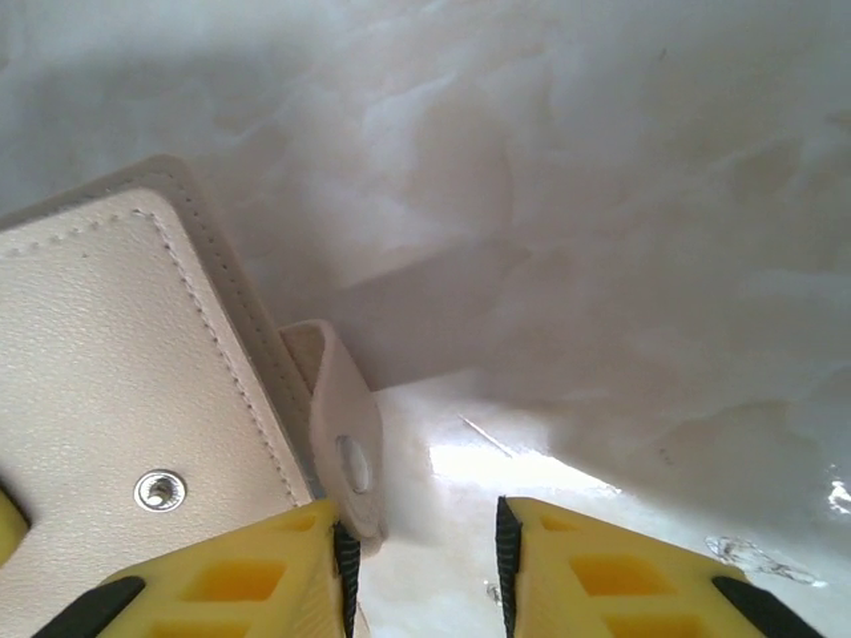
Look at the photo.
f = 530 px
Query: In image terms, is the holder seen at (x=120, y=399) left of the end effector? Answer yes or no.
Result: Yes.
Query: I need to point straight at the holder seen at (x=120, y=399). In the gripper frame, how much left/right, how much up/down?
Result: 53 mm left, 22 mm up.
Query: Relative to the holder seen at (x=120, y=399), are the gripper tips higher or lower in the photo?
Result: Lower.
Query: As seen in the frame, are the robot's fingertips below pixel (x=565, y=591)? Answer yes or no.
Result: No.
